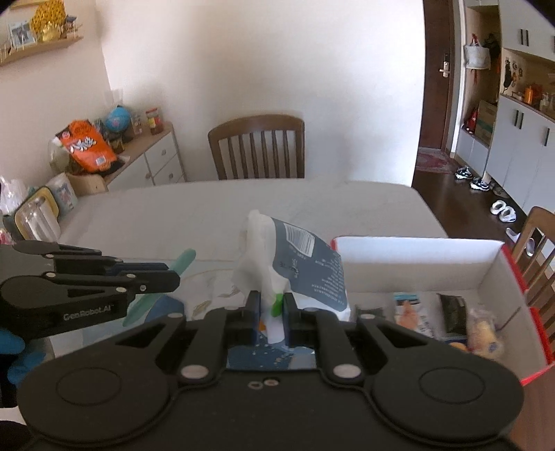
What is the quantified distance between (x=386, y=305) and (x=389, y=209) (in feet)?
0.877

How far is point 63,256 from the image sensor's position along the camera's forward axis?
15.6 cm

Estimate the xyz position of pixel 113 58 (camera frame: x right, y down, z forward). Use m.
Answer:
(-0.860, -0.974, 0.954)

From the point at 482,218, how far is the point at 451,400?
231.1cm

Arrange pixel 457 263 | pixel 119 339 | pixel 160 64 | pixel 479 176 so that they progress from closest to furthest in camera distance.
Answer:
1. pixel 119 339
2. pixel 457 263
3. pixel 160 64
4. pixel 479 176

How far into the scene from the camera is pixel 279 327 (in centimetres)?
13.7

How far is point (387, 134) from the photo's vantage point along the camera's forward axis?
113.6cm

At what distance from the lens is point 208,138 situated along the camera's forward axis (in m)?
1.117

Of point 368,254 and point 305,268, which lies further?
point 368,254

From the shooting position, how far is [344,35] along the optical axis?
2.791 feet

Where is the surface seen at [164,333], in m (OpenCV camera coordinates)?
(-0.034, 0.031, 0.074)

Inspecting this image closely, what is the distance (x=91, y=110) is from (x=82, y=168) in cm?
44.3

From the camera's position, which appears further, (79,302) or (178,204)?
(178,204)

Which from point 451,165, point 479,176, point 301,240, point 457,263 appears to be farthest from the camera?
point 451,165

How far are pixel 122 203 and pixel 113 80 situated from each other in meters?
0.954

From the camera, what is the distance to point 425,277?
13.39 inches

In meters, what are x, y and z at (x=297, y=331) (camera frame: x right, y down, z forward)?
(0.010, 0.037, 0.096)

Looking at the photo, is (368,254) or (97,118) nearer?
(368,254)

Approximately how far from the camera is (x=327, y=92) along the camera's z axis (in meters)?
1.054

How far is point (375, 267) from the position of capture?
0.342 metres

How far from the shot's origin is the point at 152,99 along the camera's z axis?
1.130m

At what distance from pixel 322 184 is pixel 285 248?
51.9 centimetres

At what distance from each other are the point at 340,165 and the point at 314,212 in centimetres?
84.3
